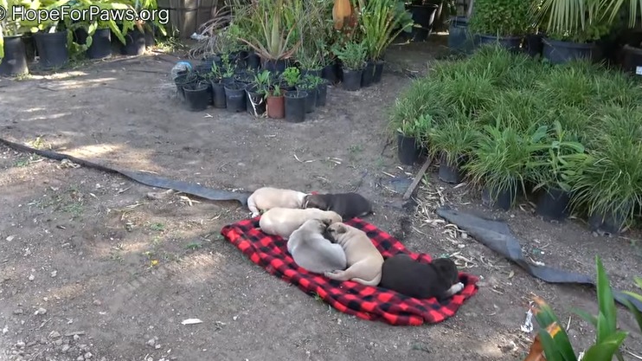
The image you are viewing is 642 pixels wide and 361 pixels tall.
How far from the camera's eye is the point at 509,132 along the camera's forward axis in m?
3.66

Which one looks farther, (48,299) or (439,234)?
(439,234)

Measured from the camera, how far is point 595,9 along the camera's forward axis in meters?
4.96

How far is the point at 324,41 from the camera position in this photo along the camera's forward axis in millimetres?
6041

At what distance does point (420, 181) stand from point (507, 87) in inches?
59.9

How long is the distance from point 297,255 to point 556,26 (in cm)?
388

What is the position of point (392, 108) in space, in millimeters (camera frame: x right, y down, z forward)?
(604, -607, 4725)

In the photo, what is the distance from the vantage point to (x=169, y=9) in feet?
26.0

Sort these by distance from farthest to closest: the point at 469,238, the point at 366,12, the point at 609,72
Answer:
1. the point at 366,12
2. the point at 609,72
3. the point at 469,238

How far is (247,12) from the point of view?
634 cm

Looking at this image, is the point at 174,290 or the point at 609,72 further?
the point at 609,72

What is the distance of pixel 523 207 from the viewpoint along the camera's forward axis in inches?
144

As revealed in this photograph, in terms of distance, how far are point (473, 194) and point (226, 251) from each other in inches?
68.6

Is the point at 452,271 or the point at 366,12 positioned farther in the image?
the point at 366,12

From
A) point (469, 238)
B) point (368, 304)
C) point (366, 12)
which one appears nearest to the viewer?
point (368, 304)

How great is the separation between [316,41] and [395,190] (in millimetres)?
2648

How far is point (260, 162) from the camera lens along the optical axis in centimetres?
423

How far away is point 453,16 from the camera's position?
815 centimetres

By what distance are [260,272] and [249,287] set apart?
14cm

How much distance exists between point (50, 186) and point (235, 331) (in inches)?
77.5

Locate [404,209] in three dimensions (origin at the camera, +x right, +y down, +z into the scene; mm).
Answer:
(542, 186, 3611)

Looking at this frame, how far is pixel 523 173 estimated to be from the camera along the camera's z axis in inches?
139

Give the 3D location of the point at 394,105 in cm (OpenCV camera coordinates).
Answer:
(65, -67, 497)
